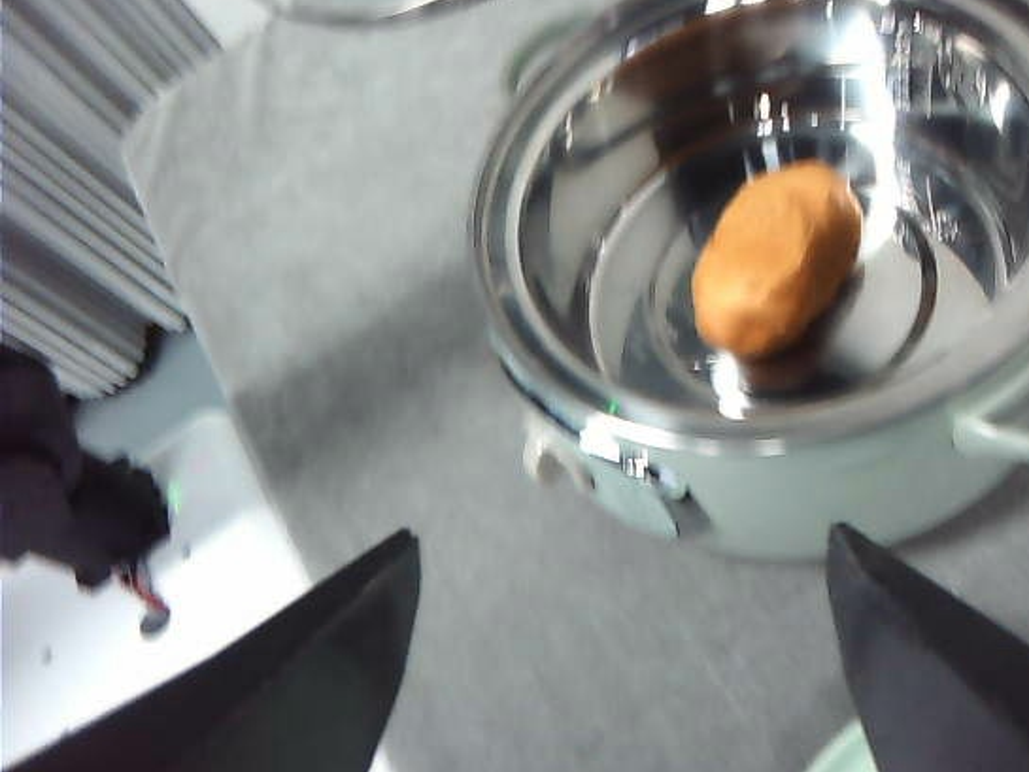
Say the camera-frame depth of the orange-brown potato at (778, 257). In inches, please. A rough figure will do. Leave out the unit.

14

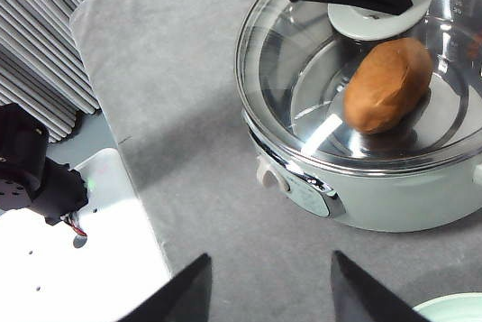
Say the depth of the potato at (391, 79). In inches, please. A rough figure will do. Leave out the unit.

13

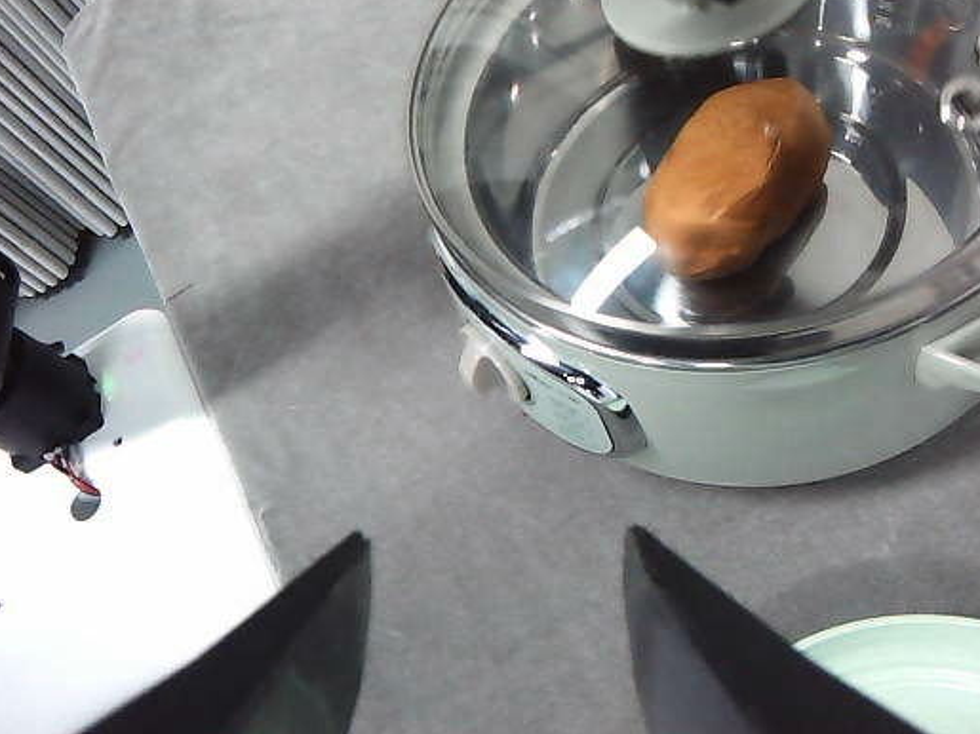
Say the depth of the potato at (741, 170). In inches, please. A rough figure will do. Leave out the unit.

13

